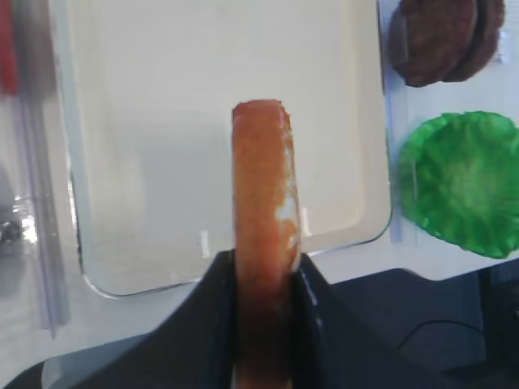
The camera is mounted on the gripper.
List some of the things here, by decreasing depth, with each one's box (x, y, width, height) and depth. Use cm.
dark brown cookie: [388, 0, 90, 88]; 32.1 cm
dark brown cookie: [444, 0, 61, 82]; 30.4 cm
white plastic tray: [55, 0, 336, 295]; 29.1 cm

